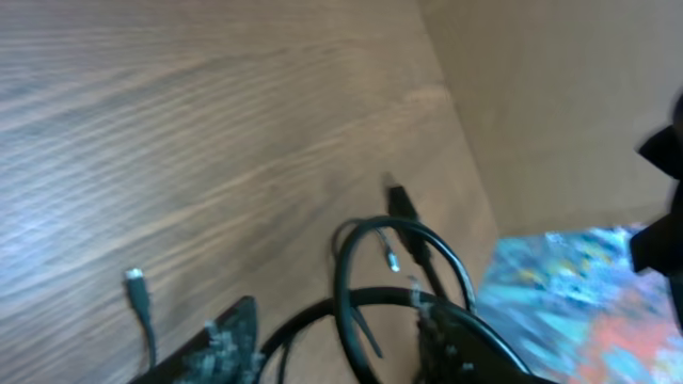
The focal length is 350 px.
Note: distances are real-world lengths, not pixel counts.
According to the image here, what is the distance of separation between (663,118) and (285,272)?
751 millimetres

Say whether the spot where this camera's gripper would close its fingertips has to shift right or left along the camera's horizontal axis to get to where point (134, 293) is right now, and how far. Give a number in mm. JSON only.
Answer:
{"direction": "left", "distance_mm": 154}

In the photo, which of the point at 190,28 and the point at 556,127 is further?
the point at 556,127

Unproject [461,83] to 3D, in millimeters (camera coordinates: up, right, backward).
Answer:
(255, 279, -810)

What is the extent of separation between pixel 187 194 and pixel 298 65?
232 mm

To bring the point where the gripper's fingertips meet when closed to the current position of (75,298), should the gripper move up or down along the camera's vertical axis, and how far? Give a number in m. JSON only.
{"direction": "down", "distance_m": 0.037}

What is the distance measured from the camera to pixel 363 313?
1.453 ft

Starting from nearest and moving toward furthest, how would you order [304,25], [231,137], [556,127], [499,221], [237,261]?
[237,261]
[231,137]
[304,25]
[556,127]
[499,221]

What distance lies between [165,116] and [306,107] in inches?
7.20

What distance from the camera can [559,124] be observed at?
73.6cm

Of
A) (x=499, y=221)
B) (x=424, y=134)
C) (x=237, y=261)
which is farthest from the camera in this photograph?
(x=499, y=221)

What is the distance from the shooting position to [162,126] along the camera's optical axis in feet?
0.981

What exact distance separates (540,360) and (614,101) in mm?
740

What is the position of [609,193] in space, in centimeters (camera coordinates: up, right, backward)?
(-0.2, 57.3, -73.6)

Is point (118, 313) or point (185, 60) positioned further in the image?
point (185, 60)

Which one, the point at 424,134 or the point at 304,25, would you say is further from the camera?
the point at 424,134

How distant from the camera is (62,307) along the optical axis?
226 millimetres

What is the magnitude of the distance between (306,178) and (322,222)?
57 mm

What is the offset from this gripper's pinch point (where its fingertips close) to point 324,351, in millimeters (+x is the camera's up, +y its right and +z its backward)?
(-143, -19, -290)

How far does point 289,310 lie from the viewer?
361mm

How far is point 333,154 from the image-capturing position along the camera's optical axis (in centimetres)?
46.3

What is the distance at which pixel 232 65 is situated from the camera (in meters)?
0.368

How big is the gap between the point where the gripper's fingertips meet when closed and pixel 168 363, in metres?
0.046

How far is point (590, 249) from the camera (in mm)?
822

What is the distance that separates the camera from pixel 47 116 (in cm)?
24.0

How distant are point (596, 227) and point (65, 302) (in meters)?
0.936

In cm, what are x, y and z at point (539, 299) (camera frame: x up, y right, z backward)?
(-29.1, 53.8, -94.0)
